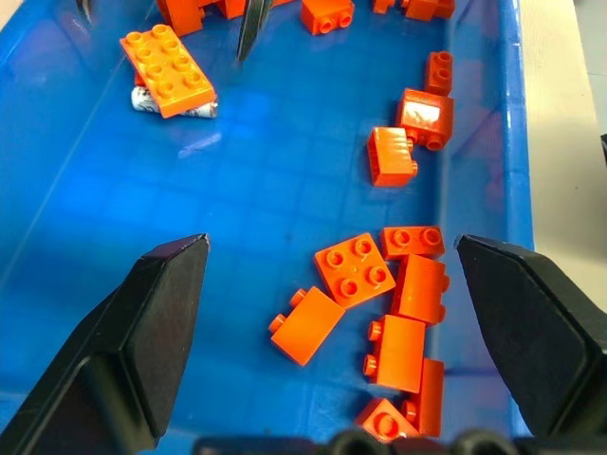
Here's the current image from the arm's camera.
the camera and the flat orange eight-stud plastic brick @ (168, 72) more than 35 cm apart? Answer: no
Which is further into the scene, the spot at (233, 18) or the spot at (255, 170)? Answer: spot at (233, 18)
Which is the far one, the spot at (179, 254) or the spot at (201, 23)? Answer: spot at (201, 23)
